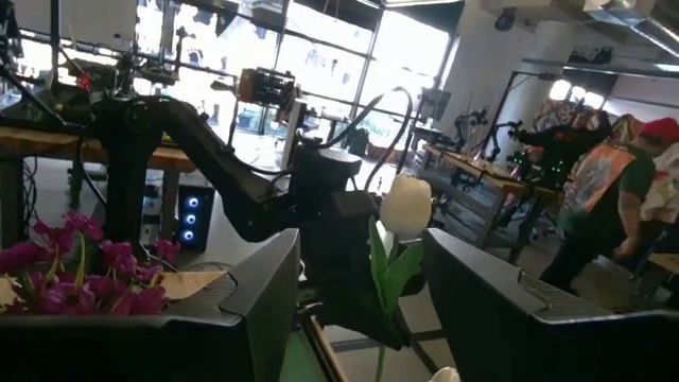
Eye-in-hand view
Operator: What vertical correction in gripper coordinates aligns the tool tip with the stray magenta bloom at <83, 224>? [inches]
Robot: 3.5 in down
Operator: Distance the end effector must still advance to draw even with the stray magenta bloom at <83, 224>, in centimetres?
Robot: 19.0 cm
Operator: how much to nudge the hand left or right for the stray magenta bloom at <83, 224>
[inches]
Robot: 9.8 in to the left
